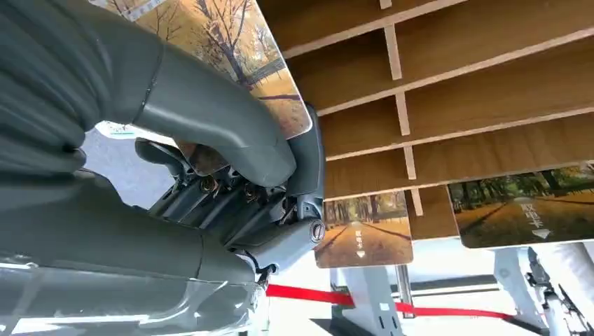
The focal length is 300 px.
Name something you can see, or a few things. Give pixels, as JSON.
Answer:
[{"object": "card", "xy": [231, 50]}]

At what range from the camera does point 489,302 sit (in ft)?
19.963

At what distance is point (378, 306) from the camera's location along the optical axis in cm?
129.3

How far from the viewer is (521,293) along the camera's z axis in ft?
8.976

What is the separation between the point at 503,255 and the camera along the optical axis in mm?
2899

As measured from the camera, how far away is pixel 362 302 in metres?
1.294

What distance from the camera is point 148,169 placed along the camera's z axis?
200.3 centimetres
